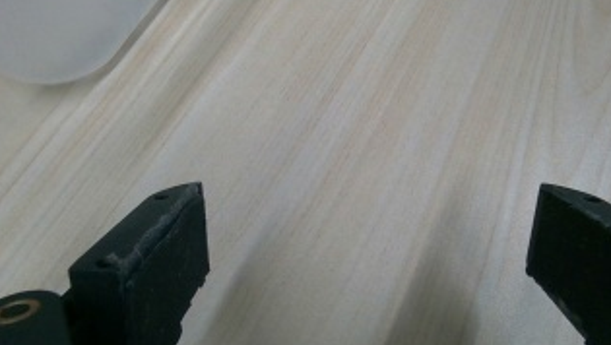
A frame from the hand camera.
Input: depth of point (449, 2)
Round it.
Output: 6 inches
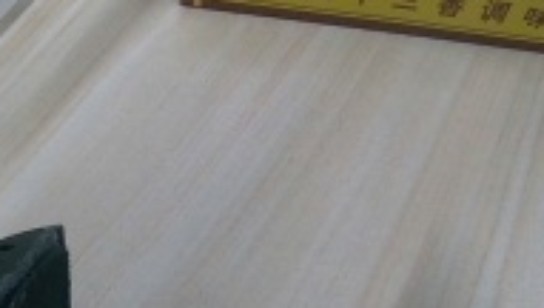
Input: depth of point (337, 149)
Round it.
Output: 6 inches
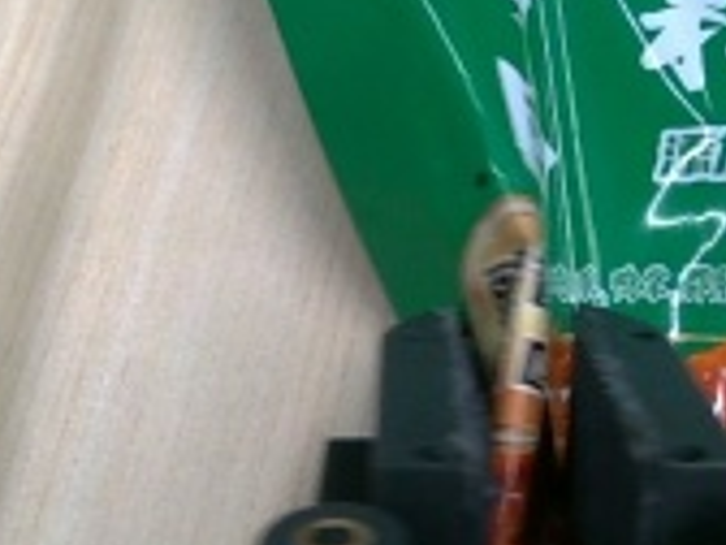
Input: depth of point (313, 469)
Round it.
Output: 4 inches
